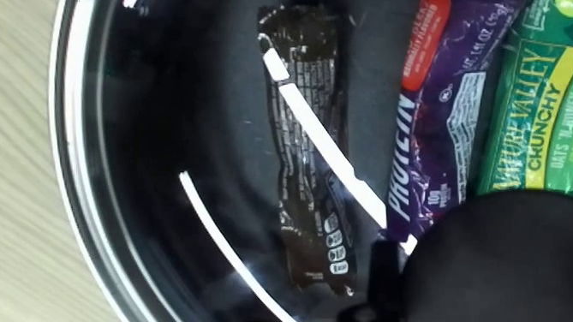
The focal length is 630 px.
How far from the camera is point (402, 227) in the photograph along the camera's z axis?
0.264 metres

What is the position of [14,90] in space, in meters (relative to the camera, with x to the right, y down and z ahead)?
(-0.114, -0.029, 0.297)

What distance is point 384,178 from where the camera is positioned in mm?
285

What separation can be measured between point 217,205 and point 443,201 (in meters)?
0.102

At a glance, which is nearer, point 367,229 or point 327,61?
point 327,61

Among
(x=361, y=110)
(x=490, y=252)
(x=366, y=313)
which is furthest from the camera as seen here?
(x=361, y=110)

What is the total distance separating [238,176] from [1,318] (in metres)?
0.167

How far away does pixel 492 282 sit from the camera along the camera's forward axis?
143 mm

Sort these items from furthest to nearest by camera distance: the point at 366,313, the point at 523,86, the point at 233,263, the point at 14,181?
1. the point at 14,181
2. the point at 233,263
3. the point at 523,86
4. the point at 366,313

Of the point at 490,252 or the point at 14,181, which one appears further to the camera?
the point at 14,181

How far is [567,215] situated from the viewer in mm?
140

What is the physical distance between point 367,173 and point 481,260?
5.65 inches

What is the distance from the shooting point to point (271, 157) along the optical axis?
287 mm

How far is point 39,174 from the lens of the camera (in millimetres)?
315

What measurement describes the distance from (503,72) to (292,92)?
84 mm

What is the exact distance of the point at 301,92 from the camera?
9.40 inches

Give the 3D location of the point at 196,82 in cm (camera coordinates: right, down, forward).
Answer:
(-3.6, -3.2, 27.1)

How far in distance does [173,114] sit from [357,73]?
0.254 ft

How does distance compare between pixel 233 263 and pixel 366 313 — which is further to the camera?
pixel 233 263

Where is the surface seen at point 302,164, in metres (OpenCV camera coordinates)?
(0.007, 0.002, 0.255)

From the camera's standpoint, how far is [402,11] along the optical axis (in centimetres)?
25.2

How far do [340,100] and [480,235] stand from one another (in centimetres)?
12.0

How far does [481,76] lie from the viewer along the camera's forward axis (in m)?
0.240
